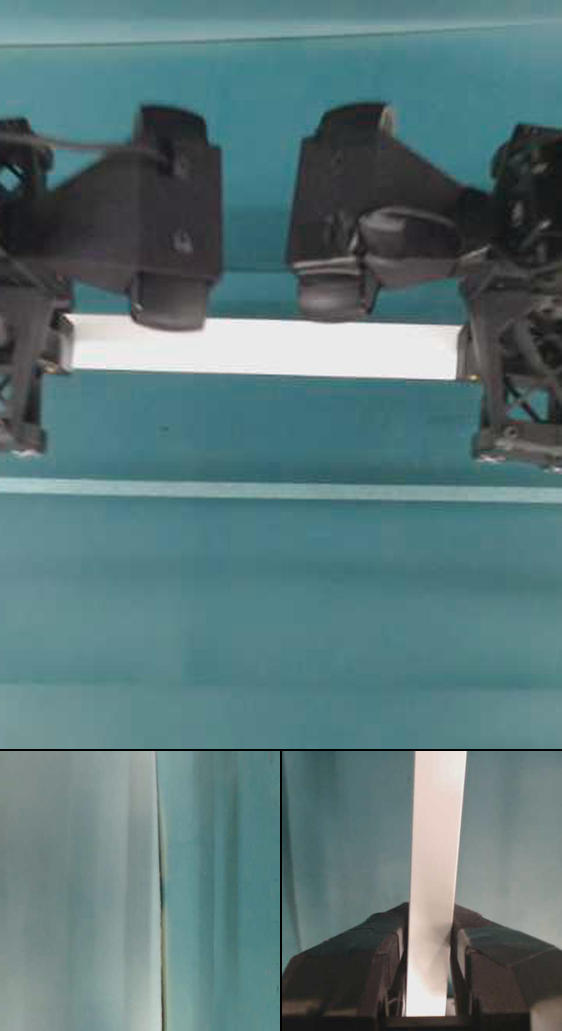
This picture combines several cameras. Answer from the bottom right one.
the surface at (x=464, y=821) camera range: 42.7 cm.
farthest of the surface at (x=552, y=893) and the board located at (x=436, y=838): The surface at (x=552, y=893).
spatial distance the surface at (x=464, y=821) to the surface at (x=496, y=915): 12.1 cm.
